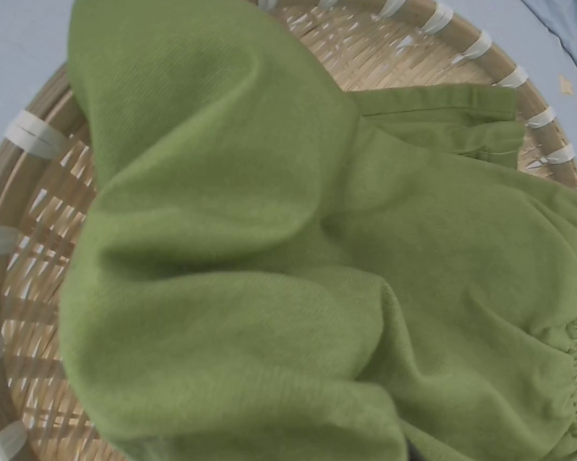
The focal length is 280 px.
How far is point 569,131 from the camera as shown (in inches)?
8.58

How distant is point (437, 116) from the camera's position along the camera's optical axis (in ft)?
0.406

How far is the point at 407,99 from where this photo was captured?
0.125m

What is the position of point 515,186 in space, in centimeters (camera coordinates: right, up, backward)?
(10.8, 2.2, -10.5)

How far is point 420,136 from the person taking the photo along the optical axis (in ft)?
0.400

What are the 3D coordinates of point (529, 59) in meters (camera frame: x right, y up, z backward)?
(0.273, 0.204, -0.216)

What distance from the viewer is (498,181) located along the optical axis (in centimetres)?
10.6

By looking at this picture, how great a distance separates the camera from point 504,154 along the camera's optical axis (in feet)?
0.372

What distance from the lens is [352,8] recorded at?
9.5 cm

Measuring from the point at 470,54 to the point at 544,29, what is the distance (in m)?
0.374

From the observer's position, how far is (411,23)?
100 millimetres

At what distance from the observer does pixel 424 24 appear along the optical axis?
98mm

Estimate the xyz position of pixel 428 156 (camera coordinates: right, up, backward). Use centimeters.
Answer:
(6.5, 3.5, -11.7)

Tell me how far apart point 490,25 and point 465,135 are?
0.237m
